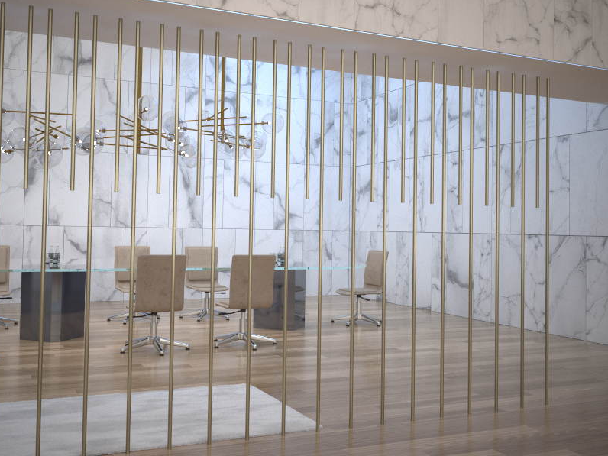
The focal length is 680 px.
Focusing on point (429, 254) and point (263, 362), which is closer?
point (263, 362)

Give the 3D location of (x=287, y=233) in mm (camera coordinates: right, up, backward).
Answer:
(-103, -33, -4222)

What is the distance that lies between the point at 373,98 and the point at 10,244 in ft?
26.4

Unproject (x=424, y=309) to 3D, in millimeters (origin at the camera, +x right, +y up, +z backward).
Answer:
(1943, -1319, -11122)

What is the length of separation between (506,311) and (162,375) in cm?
543

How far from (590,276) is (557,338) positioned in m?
0.86

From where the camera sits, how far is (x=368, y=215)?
12.7 meters

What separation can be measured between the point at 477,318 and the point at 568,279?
1.80 meters

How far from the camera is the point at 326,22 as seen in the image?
13.2ft

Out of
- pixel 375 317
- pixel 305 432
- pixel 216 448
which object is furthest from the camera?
pixel 375 317

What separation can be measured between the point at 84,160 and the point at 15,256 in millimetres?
1900

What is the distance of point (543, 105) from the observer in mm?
8903

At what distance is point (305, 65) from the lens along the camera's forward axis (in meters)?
5.03

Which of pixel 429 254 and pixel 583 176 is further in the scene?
pixel 429 254

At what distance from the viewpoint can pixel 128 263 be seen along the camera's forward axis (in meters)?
7.78

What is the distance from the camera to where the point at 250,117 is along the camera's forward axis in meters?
12.4

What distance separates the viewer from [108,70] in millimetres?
11243

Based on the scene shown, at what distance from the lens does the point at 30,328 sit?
734 centimetres

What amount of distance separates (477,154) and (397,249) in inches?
98.5

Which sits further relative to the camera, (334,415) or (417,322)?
(417,322)

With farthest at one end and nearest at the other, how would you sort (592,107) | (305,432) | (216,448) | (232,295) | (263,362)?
(592,107) > (232,295) > (263,362) > (305,432) > (216,448)

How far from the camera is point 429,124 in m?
11.1

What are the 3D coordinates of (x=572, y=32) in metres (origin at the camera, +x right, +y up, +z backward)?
(1.93, 1.41, -4.92)
